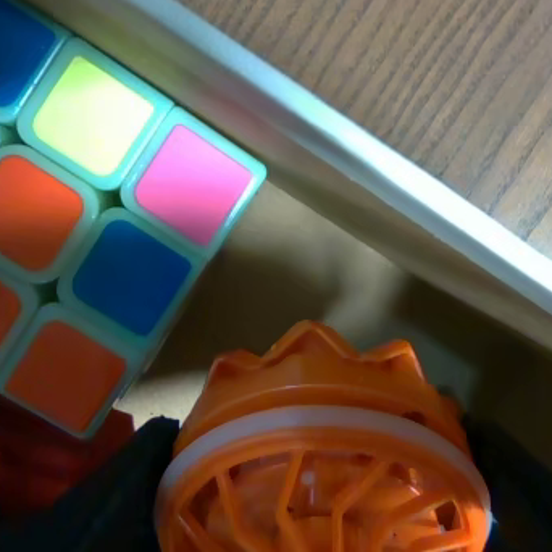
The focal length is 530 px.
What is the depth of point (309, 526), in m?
0.072
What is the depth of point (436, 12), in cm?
14.6
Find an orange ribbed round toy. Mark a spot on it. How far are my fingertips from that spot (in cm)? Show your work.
Where the fingertips would meet: at (311, 447), depth ≈ 9.5 cm
Orange ribbed round toy: at (320, 465), depth ≈ 7.1 cm
Forward = object depth - fingertip depth = 7.1 - 9.5 = -2.4 cm
Right of the fingertips ≈ 0.1 cm
Down from the fingertips ≈ -0.6 cm
Total distance = sqrt(forward^2 + right^2 + down^2) = sqrt((-2.4)^2 + 0.1^2 + (-0.6)^2) = 2.5 cm
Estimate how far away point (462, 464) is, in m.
0.073
